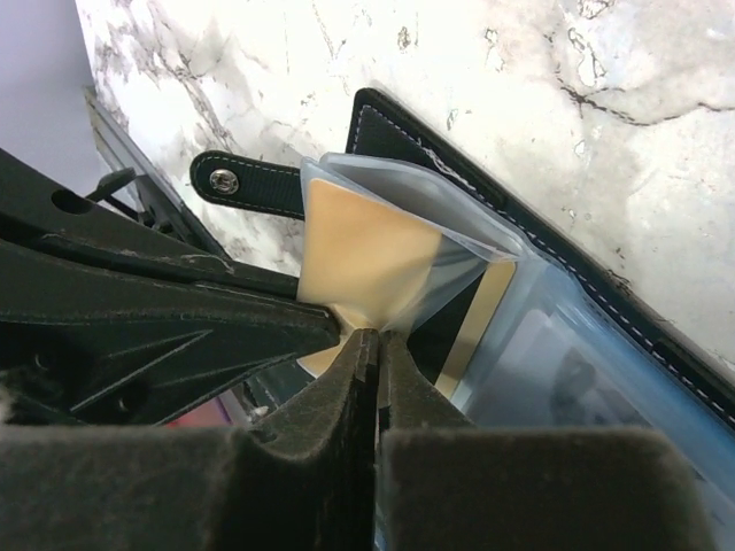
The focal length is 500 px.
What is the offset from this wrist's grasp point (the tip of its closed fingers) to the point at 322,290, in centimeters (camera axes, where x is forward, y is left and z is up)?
(0.1, 1.8, 1.5)

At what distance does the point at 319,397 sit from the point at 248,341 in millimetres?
62

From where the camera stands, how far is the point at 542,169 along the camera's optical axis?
0.10 meters

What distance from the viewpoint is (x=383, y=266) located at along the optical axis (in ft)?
0.45

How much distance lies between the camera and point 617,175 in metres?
0.09

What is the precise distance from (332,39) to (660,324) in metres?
0.12

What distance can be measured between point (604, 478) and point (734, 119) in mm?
69

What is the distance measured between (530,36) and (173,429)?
9.7 centimetres

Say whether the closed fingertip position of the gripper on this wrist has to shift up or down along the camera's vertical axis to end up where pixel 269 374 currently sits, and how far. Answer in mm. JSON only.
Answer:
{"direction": "down", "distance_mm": 37}

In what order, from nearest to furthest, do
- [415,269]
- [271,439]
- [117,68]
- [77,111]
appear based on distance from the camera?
[271,439]
[415,269]
[117,68]
[77,111]

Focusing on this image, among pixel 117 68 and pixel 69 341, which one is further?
pixel 117 68

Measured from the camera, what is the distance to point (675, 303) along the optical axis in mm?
88

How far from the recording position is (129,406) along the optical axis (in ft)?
0.52

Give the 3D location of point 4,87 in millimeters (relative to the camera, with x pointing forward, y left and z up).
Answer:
(503, 352, 183)

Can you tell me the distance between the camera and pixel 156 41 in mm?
298

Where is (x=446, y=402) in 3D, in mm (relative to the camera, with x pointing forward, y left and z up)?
(89, -14, -23)

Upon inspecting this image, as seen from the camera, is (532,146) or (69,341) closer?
(532,146)

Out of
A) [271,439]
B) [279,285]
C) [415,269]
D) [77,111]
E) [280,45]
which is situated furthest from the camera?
[77,111]

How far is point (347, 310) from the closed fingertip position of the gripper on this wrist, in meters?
0.01

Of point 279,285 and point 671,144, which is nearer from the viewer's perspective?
point 671,144

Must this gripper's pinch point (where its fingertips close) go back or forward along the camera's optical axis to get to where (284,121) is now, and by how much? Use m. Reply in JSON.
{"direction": "forward", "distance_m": 0.045}

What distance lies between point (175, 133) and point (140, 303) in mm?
223

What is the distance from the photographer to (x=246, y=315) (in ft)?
0.46

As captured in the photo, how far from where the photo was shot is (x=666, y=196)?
84 millimetres

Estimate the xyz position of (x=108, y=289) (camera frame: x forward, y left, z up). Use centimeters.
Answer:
(12.8, 6.4, -0.4)

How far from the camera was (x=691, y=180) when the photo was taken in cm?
8.0

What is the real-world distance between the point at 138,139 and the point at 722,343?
0.43 meters
